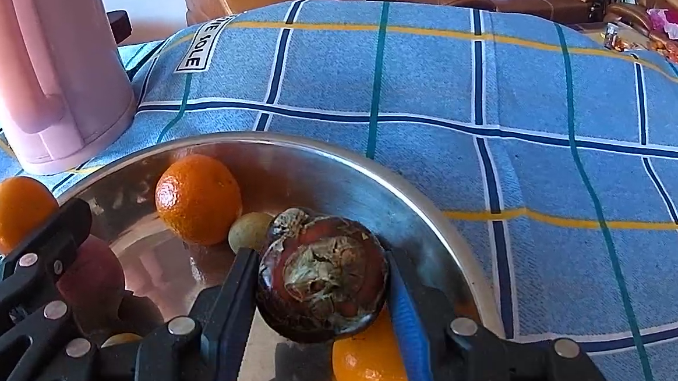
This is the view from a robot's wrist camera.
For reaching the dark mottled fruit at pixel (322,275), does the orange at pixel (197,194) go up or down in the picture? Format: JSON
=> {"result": "down"}
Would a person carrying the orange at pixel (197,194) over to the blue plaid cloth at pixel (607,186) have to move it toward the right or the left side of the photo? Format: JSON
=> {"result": "right"}
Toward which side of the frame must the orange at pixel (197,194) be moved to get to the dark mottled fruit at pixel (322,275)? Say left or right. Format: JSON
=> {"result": "right"}
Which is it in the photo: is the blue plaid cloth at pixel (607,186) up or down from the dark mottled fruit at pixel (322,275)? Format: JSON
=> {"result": "up"}
